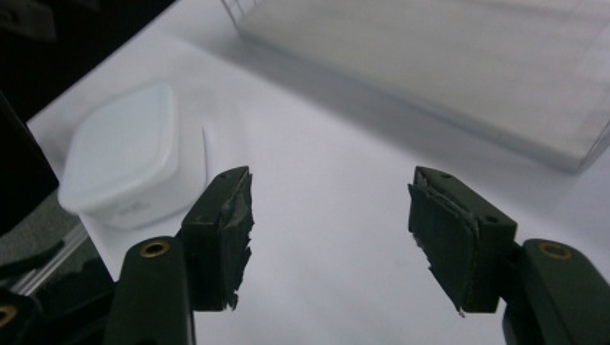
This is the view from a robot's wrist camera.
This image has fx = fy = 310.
Along the camera's viewing axis, pixel (41,222) is 1290 mm out.
The distance between the lens and pixel (143,174) is 243 mm.
In this image, the depth of pixel (545,130) is roughly 218 mm.
In camera coordinates, pixel (338,252) has a depth of 235 mm.
Pixel (173,81) is at a depth of 410 mm.
Pixel (409,243) has a depth from the camera of 223 mm.
From the viewpoint of this photo, pixel (486,278) is 69 mm away.
The estimated distance from pixel (486,278) to pixel (173,81) is 427 mm.
